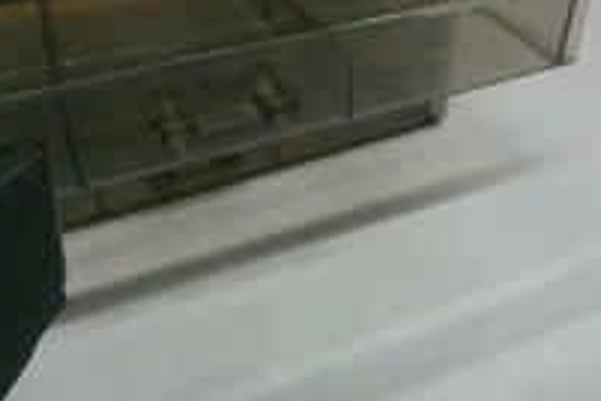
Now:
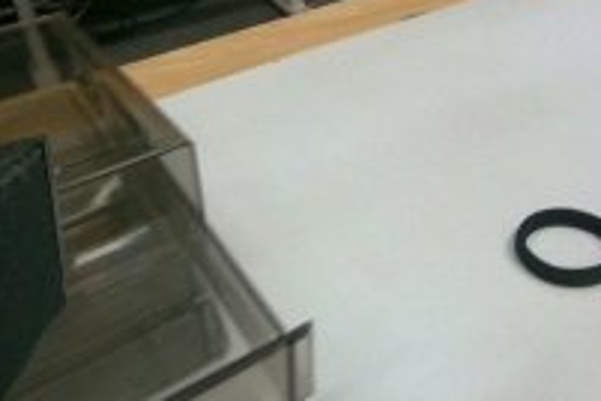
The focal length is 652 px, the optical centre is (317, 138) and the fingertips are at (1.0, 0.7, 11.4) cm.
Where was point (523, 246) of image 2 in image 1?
out of view
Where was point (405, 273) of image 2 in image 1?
[595, 87]
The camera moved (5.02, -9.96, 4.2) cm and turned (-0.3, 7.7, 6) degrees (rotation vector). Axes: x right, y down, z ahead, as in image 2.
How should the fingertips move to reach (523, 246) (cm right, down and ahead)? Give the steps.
Same point in image 1: out of view, so can't triangulate
Depth by eye ≈ 29.6 cm
Right of the camera = (x − centre x) × depth / focal length = (523 − 317) × 29.6 / 652 = 9.4 cm
Down from the camera = (y − centre y) × depth / focal length = (246 − 138) × 29.6 / 652 = 4.9 cm
Offset = (right, down, depth) − fingertips = (9.4, 4.9, 29.6) − (1.0, 0.7, 11.4) = (8.4, 4.2, 18.2) cm
Would the fingertips close on that exact spot? no
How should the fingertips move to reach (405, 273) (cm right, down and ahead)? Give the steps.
Same point in image 1: (595, 87)
Lens distortion: small
With the camera's turn undone = (595, 87) rotated by (0.3, -7.7, -6) degrees = (490, 63)
Parallax in y = 63 − 273 = -210 px
Pixels from centre = 63 − 138 = -75 px
Depth = (focal length × move down − pixels from centre × move ahead) / parallax = (652 × (-9.96) − (-75) × 4.2) / (-210) = (-6493.92 − (-315)) / (-210) = -6178.92 / (-210) = 29.4 cm
Right of the camera = (x − centre x) × depth / focal length = (405 − 317) × 29.4 / 652 = 4.0 cm
Down from the camera = (y − centre y) × depth / focal length = (273 − 138) × 29.4 / 652 = 6.1 cm
Offset = (right, down, depth) − fingertips = (4.0, 6.1, 29.4) − (1.0, 0.7, 11.4) = (3.0, 5.4, 18.0) cm
Would the fingertips close on that exact spot? no
